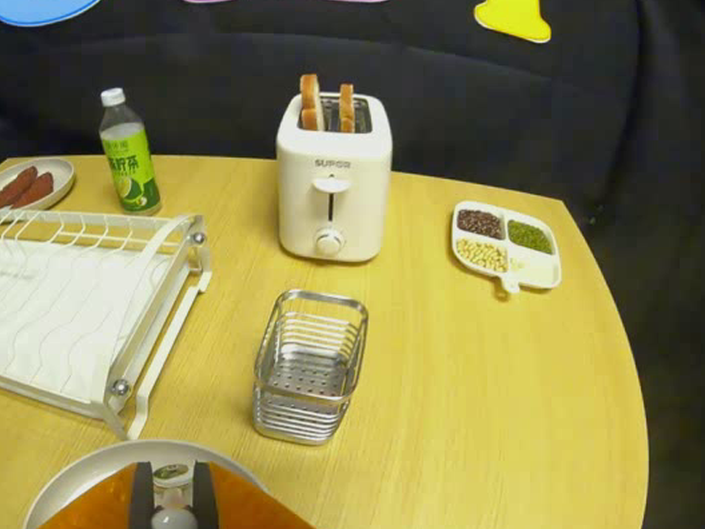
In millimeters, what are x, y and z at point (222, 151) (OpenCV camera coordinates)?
(-232, -248, 779)

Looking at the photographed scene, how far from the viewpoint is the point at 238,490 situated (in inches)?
4.46

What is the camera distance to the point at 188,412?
0.329 meters

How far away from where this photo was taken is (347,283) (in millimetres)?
480

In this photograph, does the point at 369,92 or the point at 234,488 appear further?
the point at 369,92

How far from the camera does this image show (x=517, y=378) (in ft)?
1.301

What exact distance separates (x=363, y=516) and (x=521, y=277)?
34.7cm

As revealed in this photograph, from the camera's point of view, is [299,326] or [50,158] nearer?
[299,326]

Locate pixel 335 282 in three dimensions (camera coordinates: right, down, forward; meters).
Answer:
(-0.018, 0.022, 0.479)

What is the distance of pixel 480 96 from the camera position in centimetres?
71.7

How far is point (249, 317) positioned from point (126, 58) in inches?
23.29

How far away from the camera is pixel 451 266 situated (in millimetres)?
521

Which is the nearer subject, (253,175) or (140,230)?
(140,230)

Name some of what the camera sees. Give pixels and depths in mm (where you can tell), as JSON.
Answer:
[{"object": "white wire dish rack", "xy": [32, 306]}, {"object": "white spoon", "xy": [175, 526], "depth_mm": 93}, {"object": "white toaster", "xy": [334, 178], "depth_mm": 436}, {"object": "white plate", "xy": [68, 490]}, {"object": "green-labelled bottle", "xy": [128, 152], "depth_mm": 489}, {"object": "metal basket", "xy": [310, 368], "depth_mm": 365}]

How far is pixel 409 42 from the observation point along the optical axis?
648 millimetres

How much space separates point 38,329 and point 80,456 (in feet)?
0.585

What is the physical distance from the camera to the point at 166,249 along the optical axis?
18.44 inches

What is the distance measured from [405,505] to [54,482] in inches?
10.51
